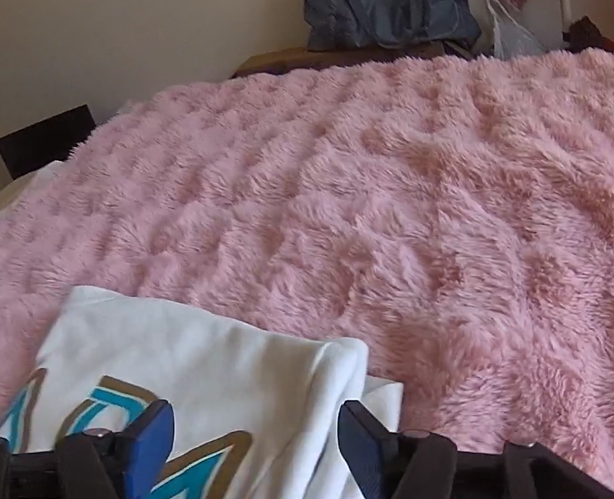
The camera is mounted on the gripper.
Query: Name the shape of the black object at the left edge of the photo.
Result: Roughly rectangular
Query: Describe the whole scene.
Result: A fluffy pink blanket covers a large surface, with a folded white cloth bearing a teal and brown design lying on it near the gripper. Behind it are a dark bag, a pale plastic bag and a plain wall, with a black object off to the left.
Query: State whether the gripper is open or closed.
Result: Open
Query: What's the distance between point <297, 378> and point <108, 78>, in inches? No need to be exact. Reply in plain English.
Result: Point <297, 378> and point <108, 78> are 81 inches apart.
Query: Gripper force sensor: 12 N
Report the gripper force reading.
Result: 12 N
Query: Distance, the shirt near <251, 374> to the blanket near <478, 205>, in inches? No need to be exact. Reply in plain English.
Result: The distance from the shirt near <251, 374> to the blanket near <478, 205> is 9 inches.
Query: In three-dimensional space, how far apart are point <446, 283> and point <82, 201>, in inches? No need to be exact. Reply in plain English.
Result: Point <446, 283> and point <82, 201> sit about 19 inches from each other.
